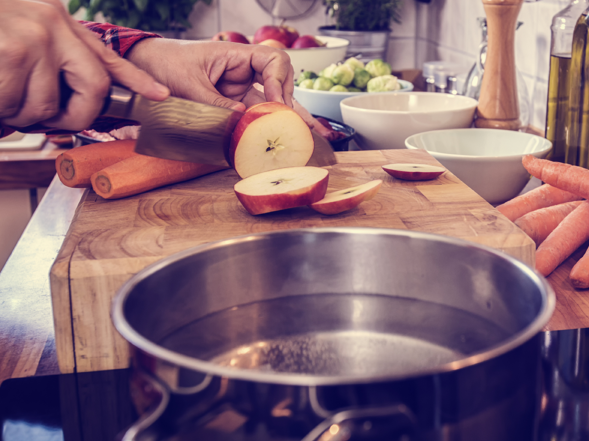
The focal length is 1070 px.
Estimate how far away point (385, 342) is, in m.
0.730
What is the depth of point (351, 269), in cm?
74.2
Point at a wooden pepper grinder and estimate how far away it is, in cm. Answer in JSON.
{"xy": [500, 42], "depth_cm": 131.1}
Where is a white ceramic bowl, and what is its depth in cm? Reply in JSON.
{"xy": [484, 158], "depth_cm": 109.5}
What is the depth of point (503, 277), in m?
0.689
